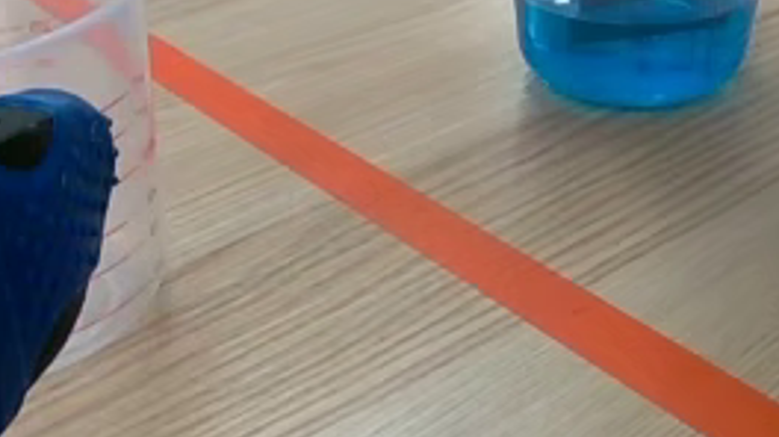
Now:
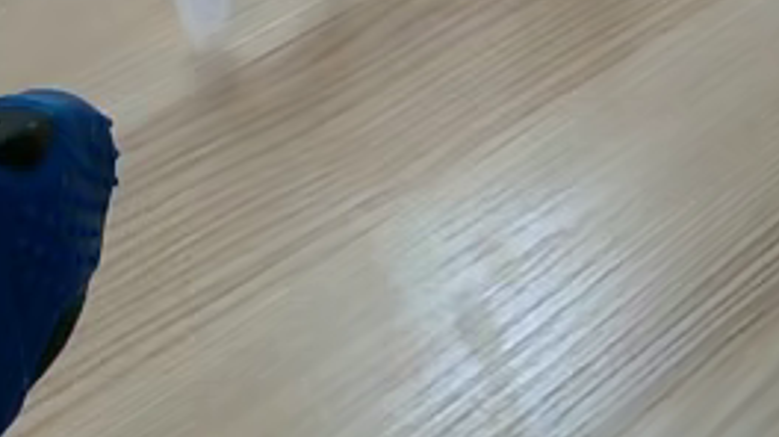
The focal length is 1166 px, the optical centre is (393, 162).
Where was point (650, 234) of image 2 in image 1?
out of view
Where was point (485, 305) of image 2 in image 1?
out of view
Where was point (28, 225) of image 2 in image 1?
on the gripper
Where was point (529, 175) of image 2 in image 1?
out of view
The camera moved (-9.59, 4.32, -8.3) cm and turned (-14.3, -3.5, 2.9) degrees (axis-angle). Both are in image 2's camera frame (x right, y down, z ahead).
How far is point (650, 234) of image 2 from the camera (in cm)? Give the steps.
Match in image 1: out of view, so can't triangulate
Depth by eye ≈ 27.7 cm
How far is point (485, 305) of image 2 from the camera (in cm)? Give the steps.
Match in image 1: out of view, so can't triangulate
Depth by eye ≈ 26.7 cm
